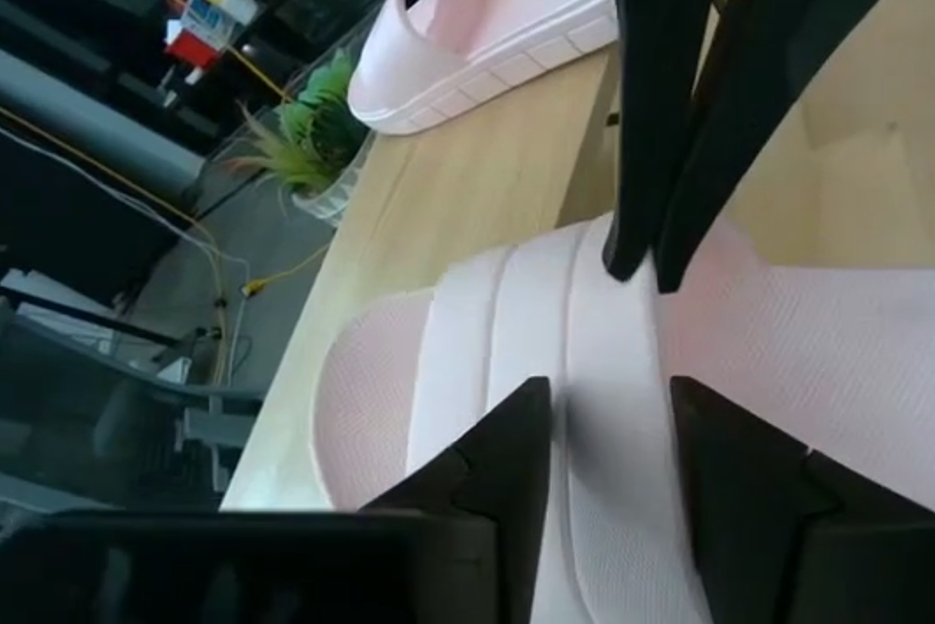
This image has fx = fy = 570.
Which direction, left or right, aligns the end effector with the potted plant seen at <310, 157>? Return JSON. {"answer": "left"}
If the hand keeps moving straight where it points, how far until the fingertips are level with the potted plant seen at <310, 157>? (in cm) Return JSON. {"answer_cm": 38.1}
